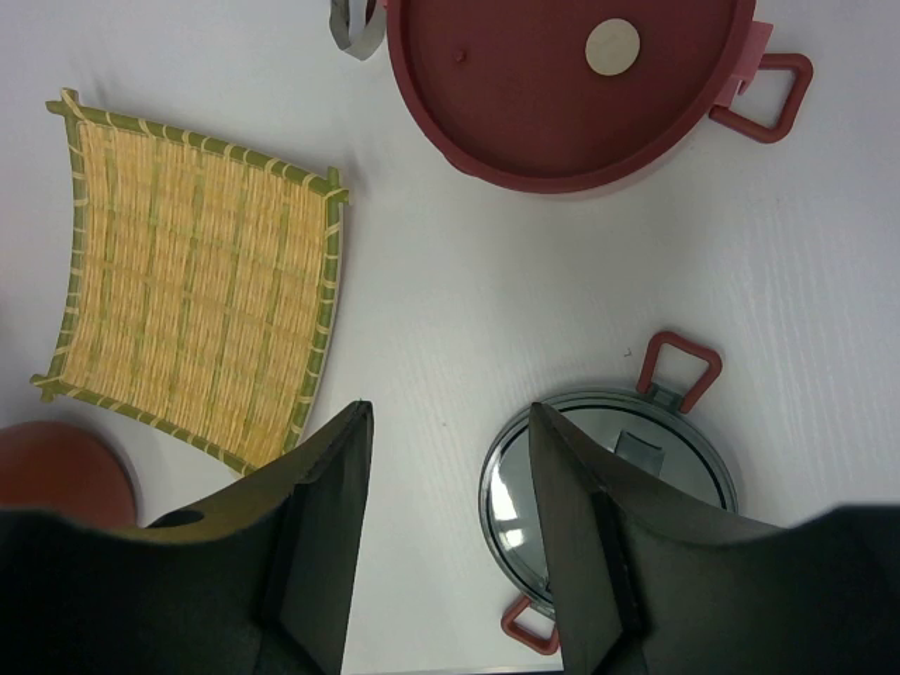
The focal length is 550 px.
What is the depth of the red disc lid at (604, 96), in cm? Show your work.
True size ≈ 12.7 cm
Edge pixels: (404, 96), (716, 96)
Size in the image = 716 − 404 = 312 px
Depth = focal length × true size / size in the image = 550 × 12.7 / 312 = 22.4 cm
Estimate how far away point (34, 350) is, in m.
0.437
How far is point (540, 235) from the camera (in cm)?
30.4
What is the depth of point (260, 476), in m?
0.096
